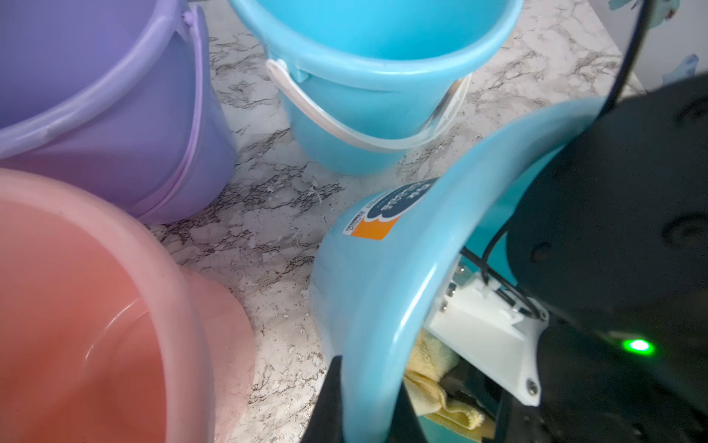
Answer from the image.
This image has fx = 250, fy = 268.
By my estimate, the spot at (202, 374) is 10 cm from the camera.
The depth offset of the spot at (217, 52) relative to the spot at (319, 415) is 27 cm.
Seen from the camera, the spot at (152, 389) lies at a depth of 23 cm.
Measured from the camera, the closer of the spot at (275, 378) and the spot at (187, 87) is the spot at (187, 87).
